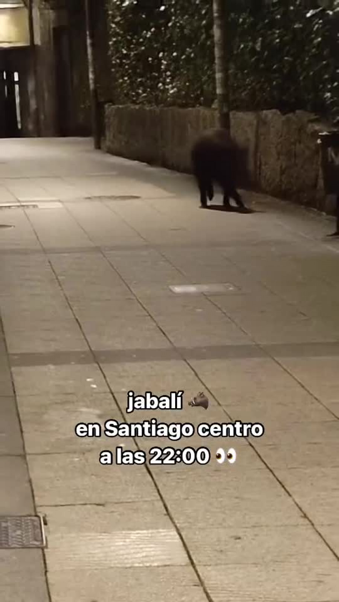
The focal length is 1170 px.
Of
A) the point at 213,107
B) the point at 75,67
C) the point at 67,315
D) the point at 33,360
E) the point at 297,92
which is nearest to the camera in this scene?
the point at 33,360

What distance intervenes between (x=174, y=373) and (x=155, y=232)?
5353 millimetres

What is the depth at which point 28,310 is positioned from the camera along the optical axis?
25.3ft

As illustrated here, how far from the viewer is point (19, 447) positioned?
4918 millimetres

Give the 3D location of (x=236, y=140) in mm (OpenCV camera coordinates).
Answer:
(867, -2078, 15141)

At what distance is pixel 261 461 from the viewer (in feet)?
15.4

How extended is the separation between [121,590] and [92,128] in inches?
975

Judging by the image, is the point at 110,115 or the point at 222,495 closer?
the point at 222,495

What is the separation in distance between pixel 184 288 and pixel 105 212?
15.5 feet

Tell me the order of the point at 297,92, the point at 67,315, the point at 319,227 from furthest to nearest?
the point at 297,92 > the point at 319,227 > the point at 67,315

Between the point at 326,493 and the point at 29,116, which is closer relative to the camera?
the point at 326,493

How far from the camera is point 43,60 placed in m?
31.9

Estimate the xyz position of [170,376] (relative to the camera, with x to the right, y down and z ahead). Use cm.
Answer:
(0, 39, 595)

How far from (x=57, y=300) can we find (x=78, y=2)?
2325cm

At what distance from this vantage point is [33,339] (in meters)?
6.87

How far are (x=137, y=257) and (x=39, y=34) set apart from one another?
23.4 meters

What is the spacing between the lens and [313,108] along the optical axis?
1337 centimetres

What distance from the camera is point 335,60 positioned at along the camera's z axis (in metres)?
12.8

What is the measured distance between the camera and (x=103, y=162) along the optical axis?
20.9 meters

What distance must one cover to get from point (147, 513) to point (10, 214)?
910 centimetres

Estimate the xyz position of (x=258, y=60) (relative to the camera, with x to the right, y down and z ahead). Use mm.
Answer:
(1142, -3075, 14906)

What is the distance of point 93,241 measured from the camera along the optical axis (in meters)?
10.7

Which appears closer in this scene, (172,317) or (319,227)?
(172,317)
